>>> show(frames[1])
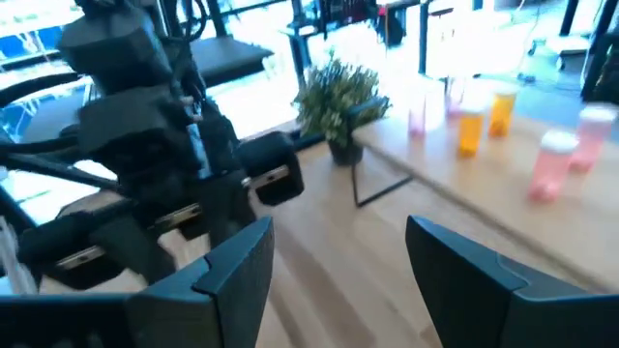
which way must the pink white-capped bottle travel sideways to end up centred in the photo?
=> Left.
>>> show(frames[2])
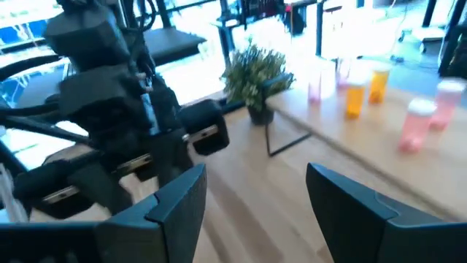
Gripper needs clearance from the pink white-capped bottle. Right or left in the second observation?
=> Left.
